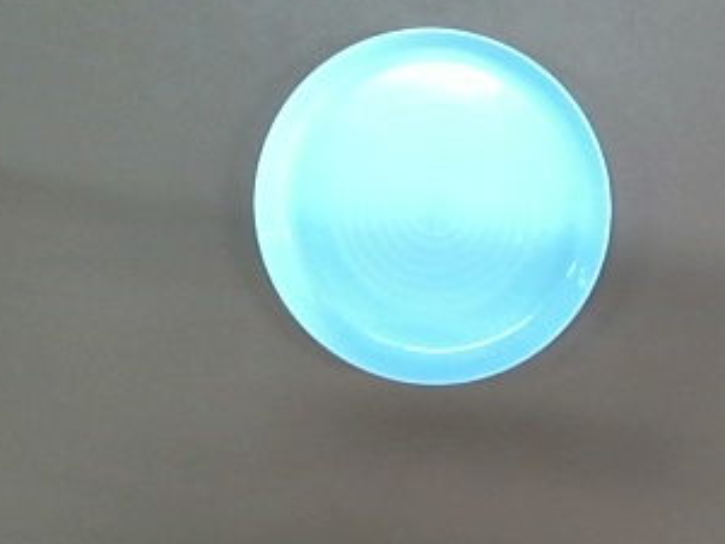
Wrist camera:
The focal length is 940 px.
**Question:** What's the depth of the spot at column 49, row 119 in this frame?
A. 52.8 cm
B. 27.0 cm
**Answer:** A. 52.8 cm

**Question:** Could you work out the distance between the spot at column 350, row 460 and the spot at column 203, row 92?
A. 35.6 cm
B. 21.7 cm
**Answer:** B. 21.7 cm

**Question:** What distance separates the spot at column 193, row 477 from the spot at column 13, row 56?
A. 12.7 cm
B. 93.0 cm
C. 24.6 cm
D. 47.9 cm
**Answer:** C. 24.6 cm

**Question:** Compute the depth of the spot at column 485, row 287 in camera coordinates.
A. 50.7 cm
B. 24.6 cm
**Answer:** A. 50.7 cm

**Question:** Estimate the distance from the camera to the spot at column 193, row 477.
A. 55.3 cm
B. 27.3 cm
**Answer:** A. 55.3 cm

